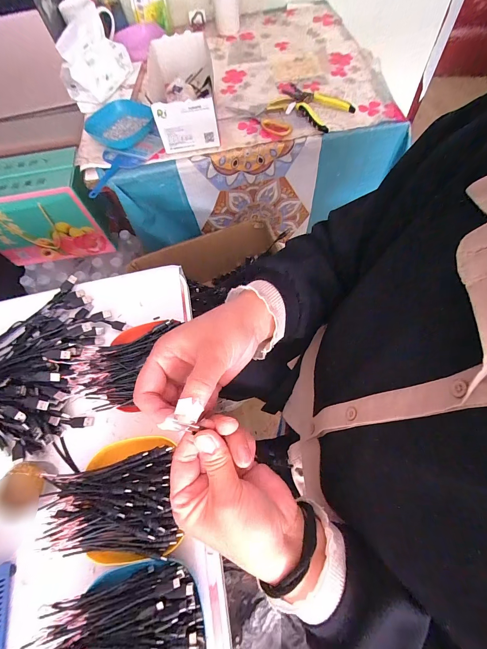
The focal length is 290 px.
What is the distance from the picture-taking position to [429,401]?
0.20m

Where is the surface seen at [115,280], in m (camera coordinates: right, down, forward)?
(-0.235, -0.079, 0.550)

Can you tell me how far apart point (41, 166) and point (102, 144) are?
0.24 metres

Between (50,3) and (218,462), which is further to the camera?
(50,3)

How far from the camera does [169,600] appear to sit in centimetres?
30.0

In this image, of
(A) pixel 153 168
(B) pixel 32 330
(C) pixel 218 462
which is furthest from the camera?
(A) pixel 153 168

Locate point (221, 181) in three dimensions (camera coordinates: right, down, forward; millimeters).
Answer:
(-48, -329, 685)

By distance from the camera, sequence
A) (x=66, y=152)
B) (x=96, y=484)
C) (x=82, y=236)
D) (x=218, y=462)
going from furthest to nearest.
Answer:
1. (x=82, y=236)
2. (x=66, y=152)
3. (x=96, y=484)
4. (x=218, y=462)

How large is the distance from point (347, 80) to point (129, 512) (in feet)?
3.19

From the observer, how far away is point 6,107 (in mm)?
721

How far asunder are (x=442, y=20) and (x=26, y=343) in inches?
69.45

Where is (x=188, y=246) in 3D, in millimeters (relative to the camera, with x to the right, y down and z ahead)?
(-157, -225, 857)

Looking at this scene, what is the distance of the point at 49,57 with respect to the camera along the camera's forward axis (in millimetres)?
630

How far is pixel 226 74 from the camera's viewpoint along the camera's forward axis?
2.486 feet

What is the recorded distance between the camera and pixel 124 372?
1.353 ft

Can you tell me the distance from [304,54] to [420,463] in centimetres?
96.6

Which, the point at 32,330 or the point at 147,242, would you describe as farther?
the point at 147,242

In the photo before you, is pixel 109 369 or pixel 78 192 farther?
pixel 78 192

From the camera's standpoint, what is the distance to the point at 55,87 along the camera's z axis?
27.05 inches

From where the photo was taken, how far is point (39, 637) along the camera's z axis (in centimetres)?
30.1

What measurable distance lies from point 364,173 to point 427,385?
70.9 cm

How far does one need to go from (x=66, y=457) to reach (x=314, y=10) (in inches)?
48.45

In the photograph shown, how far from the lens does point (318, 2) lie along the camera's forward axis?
83.6cm
